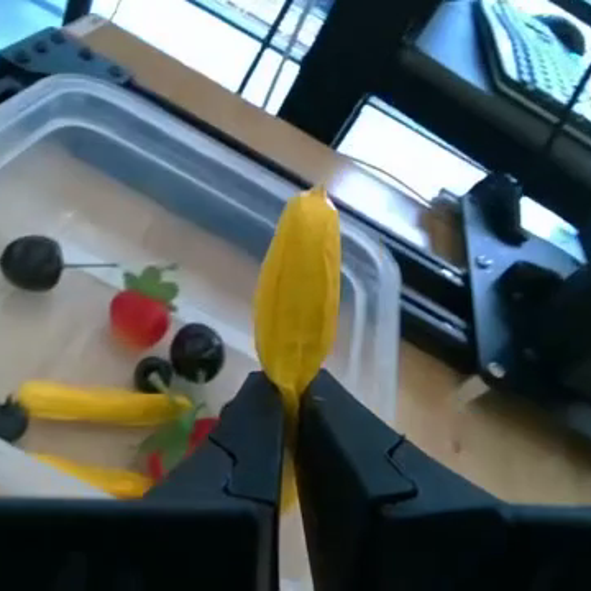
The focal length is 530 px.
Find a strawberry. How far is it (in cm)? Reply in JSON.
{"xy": [140, 306], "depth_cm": 23.3}
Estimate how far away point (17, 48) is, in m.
0.303
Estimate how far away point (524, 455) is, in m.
0.314
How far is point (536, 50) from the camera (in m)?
0.592
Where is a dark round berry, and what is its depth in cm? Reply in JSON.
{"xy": [30, 260], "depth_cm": 22.6}
